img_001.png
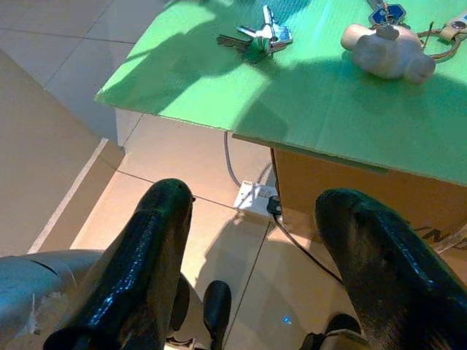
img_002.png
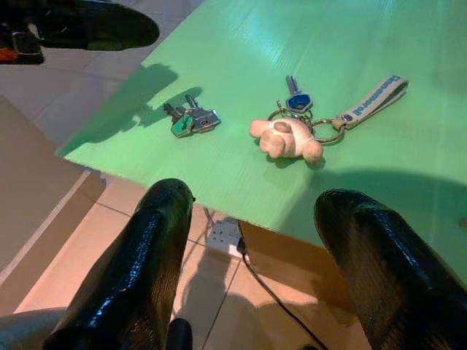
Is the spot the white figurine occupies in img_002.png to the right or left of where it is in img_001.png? left
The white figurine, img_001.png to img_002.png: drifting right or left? left
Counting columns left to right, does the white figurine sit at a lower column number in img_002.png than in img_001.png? yes
